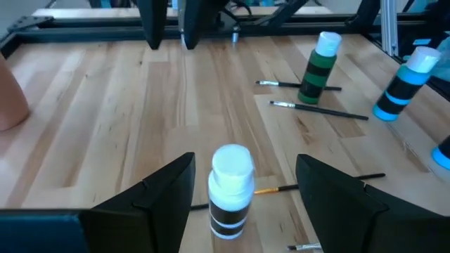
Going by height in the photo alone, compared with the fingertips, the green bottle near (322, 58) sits higher.
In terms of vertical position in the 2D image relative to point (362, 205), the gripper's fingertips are further up.
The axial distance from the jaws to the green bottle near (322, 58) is 0.210m.
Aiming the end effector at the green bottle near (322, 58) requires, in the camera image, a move up.
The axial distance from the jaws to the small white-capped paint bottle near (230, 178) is 0.024m.
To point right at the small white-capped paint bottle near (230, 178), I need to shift 0.008m to the left and 0.022m down.
